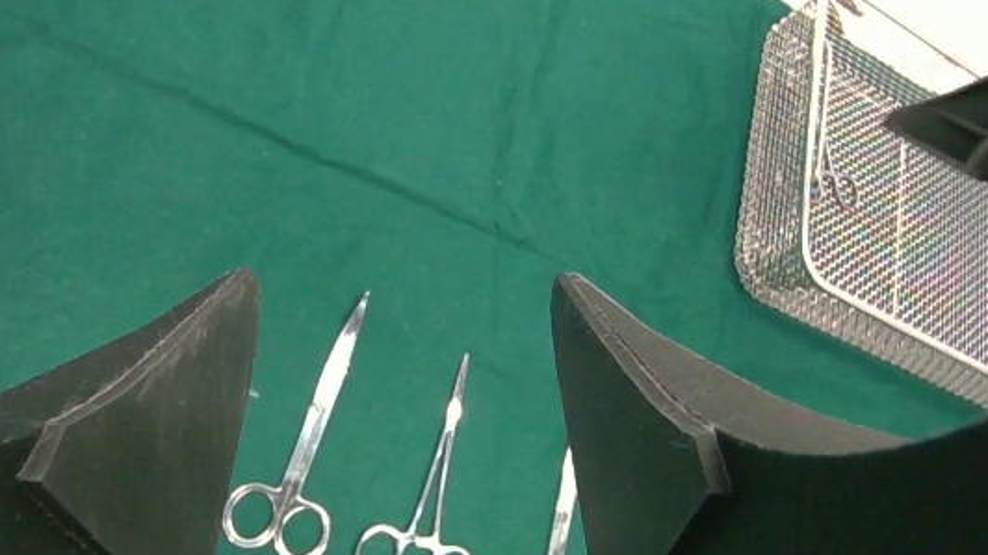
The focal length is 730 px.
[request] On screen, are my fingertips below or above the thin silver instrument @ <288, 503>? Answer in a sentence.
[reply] In the picture, the fingertips are above the thin silver instrument @ <288, 503>.
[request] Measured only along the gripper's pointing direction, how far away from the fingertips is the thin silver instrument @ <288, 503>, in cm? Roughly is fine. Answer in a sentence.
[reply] The approach depth from the fingertips to the thin silver instrument @ <288, 503> is about 3cm.
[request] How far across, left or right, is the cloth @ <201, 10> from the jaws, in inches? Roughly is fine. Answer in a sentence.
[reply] The lateral move that lines the hand up with the cloth @ <201, 10> is 5in left.
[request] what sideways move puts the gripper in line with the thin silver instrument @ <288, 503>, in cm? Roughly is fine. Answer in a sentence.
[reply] Centering the tool tip on the thin silver instrument @ <288, 503> calls for a sideways translation of 7cm left.
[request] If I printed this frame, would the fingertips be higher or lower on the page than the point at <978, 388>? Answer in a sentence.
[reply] The fingertips are higher in the frame.
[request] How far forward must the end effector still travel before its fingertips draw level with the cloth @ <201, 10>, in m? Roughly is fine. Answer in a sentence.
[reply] Depth-wise, along the approach, the cloth @ <201, 10> lies in front of the fingers by 0.26m.
